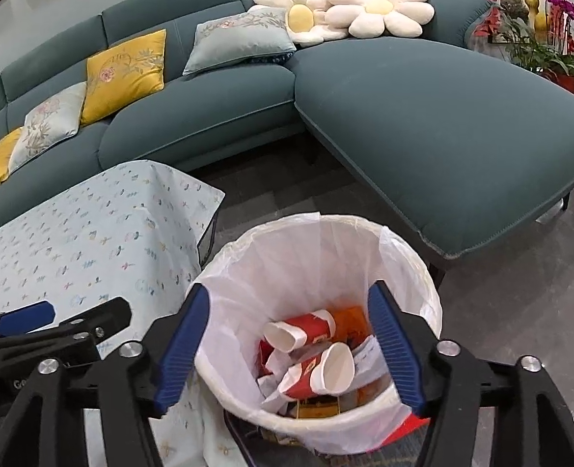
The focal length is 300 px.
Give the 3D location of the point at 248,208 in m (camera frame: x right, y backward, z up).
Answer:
(-0.135, -1.071, 0.089)

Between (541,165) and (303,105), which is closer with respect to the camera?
(541,165)

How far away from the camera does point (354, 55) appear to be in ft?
2.700

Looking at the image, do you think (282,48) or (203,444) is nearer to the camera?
(203,444)

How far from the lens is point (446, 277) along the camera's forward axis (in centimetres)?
71.0

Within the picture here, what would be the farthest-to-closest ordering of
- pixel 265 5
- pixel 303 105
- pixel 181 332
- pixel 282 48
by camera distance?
1. pixel 265 5
2. pixel 282 48
3. pixel 303 105
4. pixel 181 332

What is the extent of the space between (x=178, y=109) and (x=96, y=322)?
0.899 metres

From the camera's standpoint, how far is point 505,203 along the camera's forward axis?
0.388 meters

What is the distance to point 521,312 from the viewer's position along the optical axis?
577 mm

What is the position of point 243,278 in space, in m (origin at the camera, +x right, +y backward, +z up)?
(-0.054, -0.370, -0.055)

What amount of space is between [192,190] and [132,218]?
21.2 cm

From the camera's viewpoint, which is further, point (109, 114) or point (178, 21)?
point (178, 21)

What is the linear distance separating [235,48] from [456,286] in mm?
1053

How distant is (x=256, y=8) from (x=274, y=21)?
0.743 feet

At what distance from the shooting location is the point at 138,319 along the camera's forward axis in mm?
253

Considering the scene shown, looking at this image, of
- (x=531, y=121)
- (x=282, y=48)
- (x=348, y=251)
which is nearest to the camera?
(x=348, y=251)

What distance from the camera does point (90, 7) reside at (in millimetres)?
1028

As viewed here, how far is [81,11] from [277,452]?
193.5 centimetres

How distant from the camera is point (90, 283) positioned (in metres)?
0.297

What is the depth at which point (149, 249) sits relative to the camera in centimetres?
33.5

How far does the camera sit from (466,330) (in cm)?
59.5

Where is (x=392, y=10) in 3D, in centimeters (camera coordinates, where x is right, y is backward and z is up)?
(47.9, -104.6, 99.7)

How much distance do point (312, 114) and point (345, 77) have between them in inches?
5.38
